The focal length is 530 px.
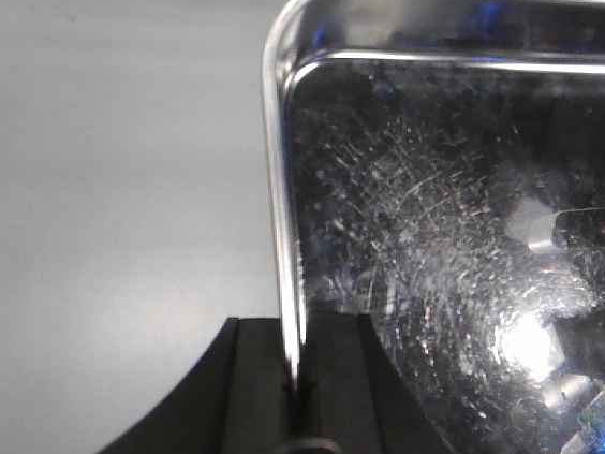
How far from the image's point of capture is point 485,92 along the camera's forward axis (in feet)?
0.560

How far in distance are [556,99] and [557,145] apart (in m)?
0.016

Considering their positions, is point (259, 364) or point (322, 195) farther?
point (322, 195)

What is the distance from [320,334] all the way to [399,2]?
10.8 centimetres

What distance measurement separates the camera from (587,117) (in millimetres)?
185

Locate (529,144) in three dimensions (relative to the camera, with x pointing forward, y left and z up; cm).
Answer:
(17.3, -7.3, 2.7)

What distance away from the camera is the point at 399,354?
0.154m

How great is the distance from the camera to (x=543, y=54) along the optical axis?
178mm

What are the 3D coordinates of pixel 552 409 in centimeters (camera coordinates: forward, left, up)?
(16.1, -7.3, -5.3)

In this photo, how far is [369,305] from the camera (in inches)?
5.96

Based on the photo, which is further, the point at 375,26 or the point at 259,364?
the point at 375,26

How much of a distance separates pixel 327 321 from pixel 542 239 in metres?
0.097

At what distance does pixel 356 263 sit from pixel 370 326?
0.157 ft

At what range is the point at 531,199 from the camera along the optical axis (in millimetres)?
173

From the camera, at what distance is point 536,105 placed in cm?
17.5

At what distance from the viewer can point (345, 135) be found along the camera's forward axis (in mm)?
159
